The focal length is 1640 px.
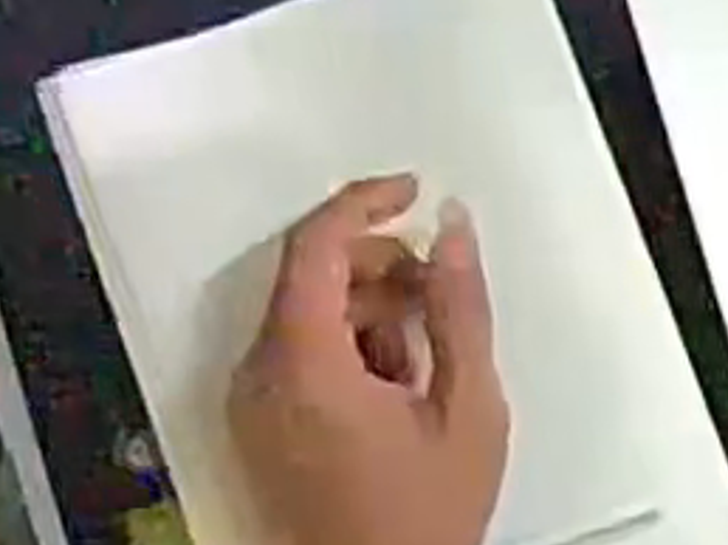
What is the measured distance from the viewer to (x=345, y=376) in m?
0.488

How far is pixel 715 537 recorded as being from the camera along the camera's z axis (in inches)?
20.52

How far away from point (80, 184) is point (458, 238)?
0.131 meters

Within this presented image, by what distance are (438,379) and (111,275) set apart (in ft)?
0.407

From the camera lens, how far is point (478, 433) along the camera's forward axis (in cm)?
49.3

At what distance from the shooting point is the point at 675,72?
21.20 inches

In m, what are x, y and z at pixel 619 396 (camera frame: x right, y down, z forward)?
(0.084, 0.041, 0.533)

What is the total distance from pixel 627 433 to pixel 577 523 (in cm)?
3.4

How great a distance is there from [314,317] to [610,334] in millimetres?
104

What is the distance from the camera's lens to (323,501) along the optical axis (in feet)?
1.591

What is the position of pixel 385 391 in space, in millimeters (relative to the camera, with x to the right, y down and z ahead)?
(6, 35, 492)

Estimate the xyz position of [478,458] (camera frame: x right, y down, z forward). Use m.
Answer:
(0.034, 0.056, 0.493)

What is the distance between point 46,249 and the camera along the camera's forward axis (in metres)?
0.695

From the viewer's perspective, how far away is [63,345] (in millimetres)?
688

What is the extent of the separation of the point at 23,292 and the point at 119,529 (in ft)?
0.341

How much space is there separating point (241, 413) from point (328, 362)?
38 millimetres

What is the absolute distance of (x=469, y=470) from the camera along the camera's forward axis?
49.1cm

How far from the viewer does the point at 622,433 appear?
532 mm
